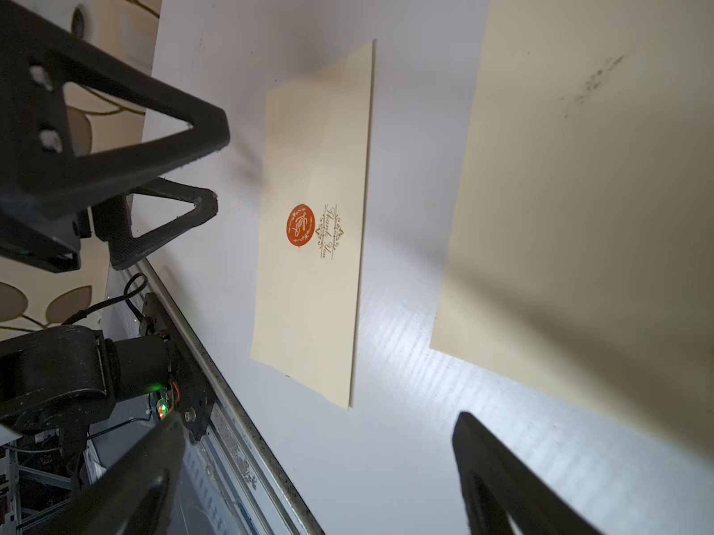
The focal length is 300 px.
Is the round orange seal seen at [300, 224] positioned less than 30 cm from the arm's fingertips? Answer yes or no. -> yes
